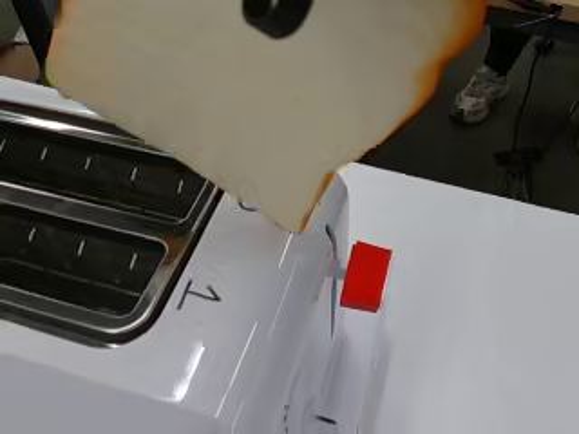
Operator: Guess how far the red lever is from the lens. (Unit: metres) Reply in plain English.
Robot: Relative to the camera, the red lever sits at a depth of 0.26 meters.
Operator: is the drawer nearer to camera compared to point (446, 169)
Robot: The camera can't see the drawer from here.
